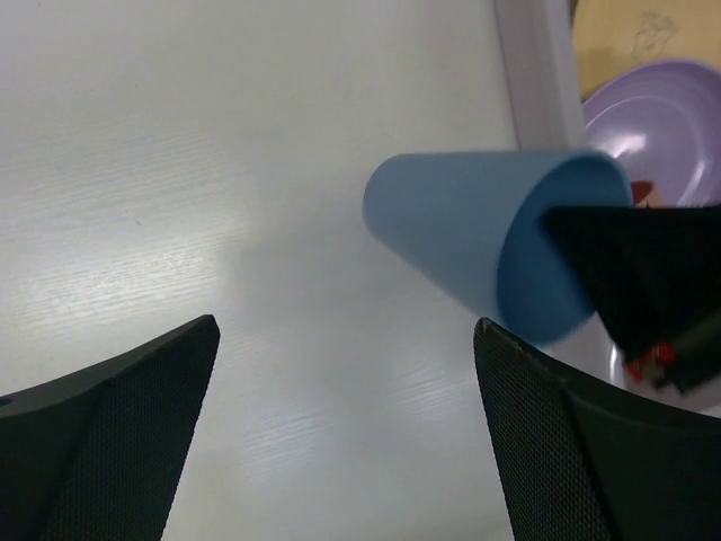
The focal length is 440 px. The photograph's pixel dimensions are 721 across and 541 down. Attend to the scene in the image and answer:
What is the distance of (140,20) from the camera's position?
13.73 inches

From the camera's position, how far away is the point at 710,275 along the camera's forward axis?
16.3 cm

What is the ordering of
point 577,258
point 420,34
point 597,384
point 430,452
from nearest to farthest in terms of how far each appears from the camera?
point 597,384 < point 577,258 < point 420,34 < point 430,452

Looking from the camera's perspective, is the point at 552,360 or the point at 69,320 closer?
the point at 552,360

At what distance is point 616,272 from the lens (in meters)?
0.194

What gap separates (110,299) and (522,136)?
0.391 m

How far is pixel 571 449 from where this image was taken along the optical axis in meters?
0.078

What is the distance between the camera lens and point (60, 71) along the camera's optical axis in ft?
1.115

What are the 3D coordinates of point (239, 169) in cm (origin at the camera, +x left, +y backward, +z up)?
(10.2, -37.4, 8.9)

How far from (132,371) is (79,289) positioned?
314 mm

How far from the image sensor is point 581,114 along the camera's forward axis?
316mm

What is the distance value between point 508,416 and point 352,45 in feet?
1.197

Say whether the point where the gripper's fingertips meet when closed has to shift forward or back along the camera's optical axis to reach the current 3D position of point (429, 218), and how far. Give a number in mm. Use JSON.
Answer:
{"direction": "forward", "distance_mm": 62}

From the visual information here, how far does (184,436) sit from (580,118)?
32.5 centimetres

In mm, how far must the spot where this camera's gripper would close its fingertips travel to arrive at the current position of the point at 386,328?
267

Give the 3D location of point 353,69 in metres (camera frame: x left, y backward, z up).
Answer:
(0.006, -0.387, 0.180)

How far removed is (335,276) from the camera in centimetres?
39.9

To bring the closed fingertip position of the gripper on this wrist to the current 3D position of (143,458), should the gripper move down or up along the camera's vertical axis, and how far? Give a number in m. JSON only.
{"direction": "down", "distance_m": 0.025}

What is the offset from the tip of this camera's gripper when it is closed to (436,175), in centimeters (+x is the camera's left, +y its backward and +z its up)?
(-4.4, -7.2, 6.6)

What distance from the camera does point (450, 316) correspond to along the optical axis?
42.5 cm

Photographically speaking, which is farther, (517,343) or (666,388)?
(666,388)

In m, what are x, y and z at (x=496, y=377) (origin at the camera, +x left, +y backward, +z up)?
(-0.037, -0.121, -0.028)

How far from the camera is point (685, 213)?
16.4 cm

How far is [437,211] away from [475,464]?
1.099 ft

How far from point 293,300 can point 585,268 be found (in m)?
0.249

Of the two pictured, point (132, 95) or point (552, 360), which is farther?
point (132, 95)

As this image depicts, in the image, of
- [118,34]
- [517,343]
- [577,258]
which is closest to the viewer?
[517,343]
